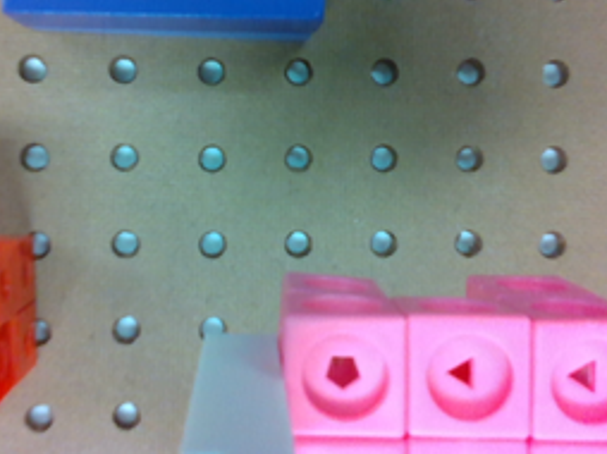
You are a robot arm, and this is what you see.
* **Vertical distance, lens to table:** 21.5 cm
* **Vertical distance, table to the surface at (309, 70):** 0.0 cm
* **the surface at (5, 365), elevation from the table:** 2.9 cm
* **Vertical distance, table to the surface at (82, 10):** 3.1 cm
